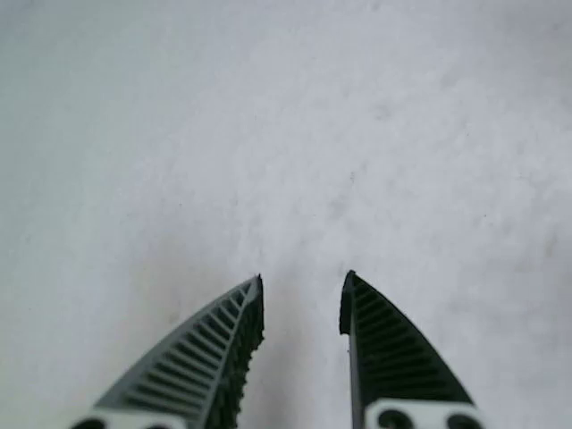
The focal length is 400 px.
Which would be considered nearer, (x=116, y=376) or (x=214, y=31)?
(x=116, y=376)

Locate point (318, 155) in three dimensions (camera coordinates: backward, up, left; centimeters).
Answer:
(-20.5, 3.1, -1.7)

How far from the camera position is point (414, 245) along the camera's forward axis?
0.171m

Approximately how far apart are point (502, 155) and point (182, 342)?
0.505ft

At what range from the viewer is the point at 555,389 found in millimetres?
135

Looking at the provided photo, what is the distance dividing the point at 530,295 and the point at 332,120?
0.398 feet

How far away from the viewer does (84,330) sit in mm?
201

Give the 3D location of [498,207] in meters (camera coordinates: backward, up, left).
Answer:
(-0.167, 0.003, -0.087)

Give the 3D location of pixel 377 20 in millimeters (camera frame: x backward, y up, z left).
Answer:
(-235, 113, -53)

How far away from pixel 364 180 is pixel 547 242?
0.077 metres

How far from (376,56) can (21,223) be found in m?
0.233

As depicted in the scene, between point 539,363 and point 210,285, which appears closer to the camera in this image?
point 539,363

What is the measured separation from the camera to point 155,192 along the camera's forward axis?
227 millimetres

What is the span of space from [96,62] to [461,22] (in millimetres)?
250

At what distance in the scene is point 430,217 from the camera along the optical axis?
17.4 cm

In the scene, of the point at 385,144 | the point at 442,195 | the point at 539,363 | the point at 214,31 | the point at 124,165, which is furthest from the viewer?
the point at 214,31

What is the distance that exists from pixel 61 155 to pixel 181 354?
0.224m

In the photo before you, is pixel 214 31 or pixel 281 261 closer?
pixel 281 261

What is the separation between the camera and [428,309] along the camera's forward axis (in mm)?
158

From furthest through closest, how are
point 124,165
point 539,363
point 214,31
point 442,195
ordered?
point 214,31, point 124,165, point 442,195, point 539,363

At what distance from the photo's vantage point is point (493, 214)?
16.6 centimetres

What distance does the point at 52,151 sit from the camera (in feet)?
0.887

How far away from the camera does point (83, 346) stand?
0.197 m
